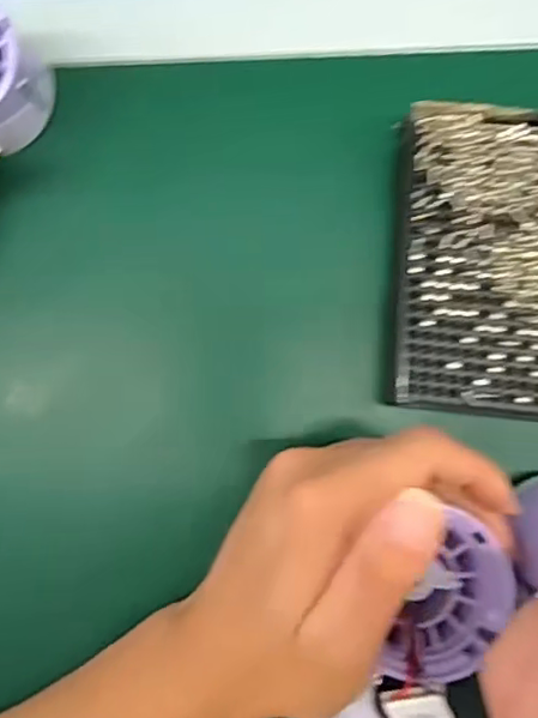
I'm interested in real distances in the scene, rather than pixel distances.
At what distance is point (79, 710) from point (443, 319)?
226 millimetres

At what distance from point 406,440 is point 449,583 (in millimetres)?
65

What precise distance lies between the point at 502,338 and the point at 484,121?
99 millimetres

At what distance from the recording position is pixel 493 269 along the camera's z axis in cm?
32.2

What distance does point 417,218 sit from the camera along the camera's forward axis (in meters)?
0.319

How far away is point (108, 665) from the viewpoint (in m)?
0.283

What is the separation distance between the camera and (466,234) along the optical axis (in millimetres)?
321

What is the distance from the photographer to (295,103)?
505 millimetres

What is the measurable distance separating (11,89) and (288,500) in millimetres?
200

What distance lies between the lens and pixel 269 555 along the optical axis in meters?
0.250

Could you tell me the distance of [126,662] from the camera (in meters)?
0.278

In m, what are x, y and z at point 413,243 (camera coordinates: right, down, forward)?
(0.063, -0.055, 0.319)

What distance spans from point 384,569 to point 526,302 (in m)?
0.160

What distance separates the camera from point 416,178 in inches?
12.65

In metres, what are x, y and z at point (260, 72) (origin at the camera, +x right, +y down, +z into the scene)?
(-0.009, -0.214, 0.479)

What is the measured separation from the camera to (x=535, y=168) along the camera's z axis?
1.063 ft

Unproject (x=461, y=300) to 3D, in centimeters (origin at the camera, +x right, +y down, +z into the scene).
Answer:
(8.3, -2.9, 32.1)
